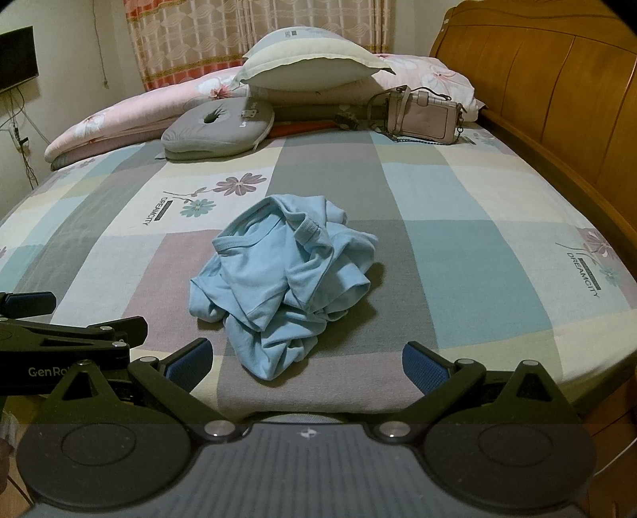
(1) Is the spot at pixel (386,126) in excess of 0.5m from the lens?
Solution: yes
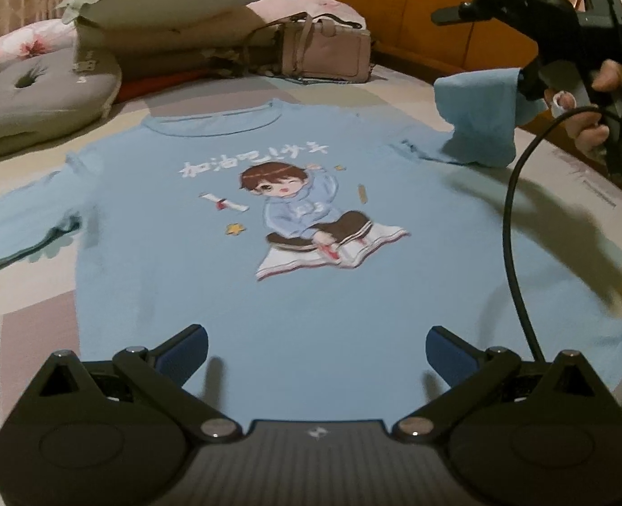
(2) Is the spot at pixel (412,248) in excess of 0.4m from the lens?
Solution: no
